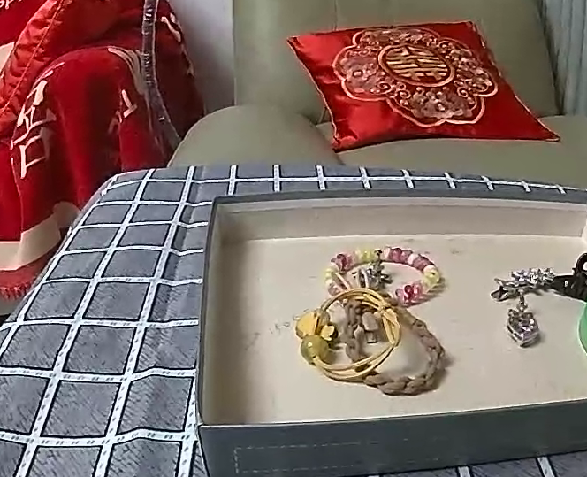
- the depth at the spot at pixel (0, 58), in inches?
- 51.6 inches
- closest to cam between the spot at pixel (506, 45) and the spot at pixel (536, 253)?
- the spot at pixel (536, 253)
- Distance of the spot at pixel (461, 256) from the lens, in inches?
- 14.2 inches
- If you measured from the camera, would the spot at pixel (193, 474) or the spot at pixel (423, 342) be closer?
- the spot at pixel (193, 474)
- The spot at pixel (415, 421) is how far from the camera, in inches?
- 7.4 inches
